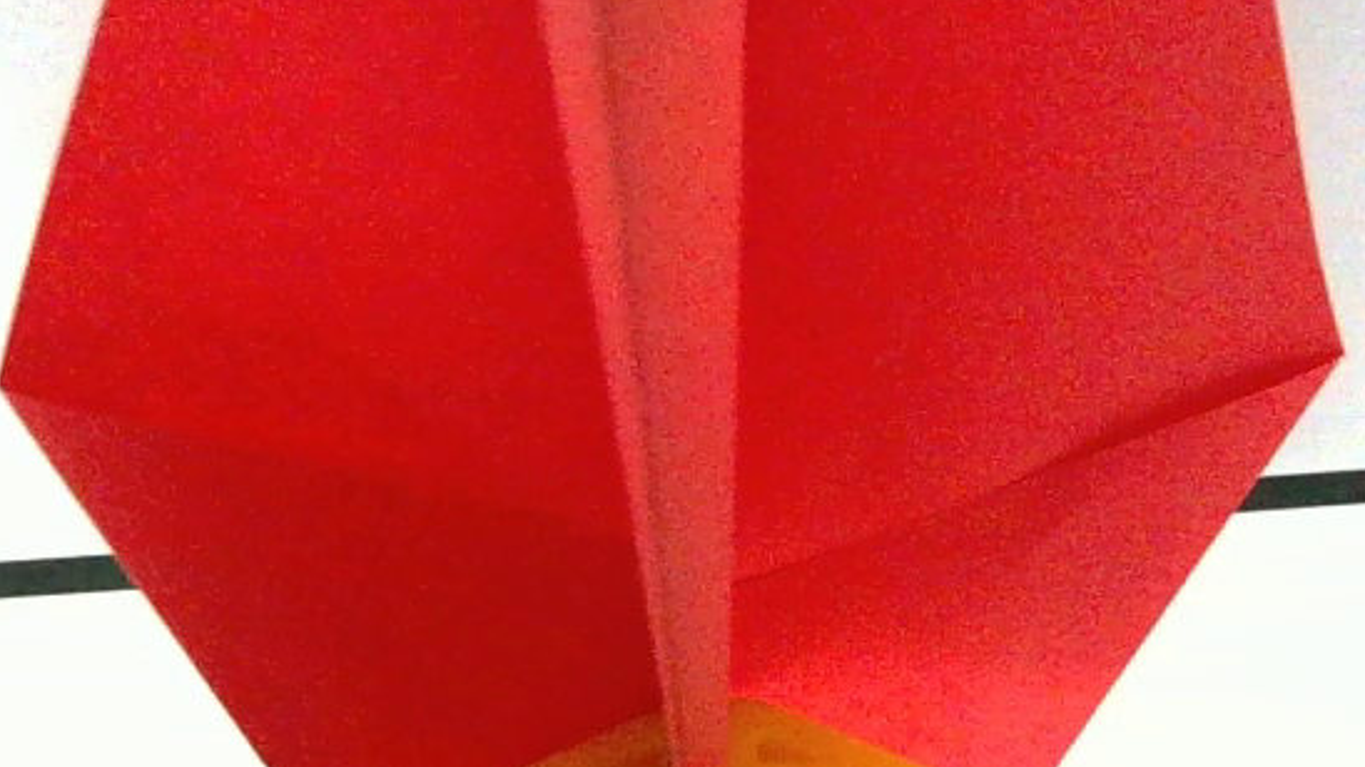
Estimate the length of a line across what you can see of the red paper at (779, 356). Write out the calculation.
True span ≈ 13.7 cm
Opposite edges: (8, 356), (1333, 356)
Span in pixels = 1333 − 8 = 1325 px
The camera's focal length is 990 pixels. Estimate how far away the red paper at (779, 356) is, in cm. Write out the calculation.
Distance = focal length × true span ÷ span in pixels = 990 × 13.7 ÷ 1325 = 10.2 cm
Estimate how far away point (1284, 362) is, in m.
0.106
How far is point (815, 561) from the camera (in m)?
0.105
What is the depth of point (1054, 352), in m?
0.102
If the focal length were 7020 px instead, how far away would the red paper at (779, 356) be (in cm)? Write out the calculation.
Distance = focal length × true span ÷ span in pixels = 7020 × 13.7 ÷ 1325 = 72.6 cm
